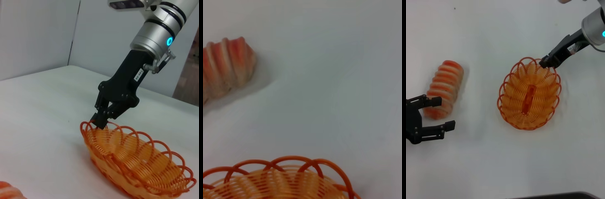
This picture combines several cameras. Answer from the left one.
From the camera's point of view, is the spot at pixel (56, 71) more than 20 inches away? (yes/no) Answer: yes
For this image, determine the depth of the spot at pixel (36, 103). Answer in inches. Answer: about 20.7 inches
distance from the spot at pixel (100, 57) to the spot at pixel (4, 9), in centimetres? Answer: about 40.8 centimetres
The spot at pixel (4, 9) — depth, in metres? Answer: about 0.533 metres
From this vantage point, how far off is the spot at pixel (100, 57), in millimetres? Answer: about 882 millimetres
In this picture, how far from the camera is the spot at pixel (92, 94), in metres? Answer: about 0.663 metres
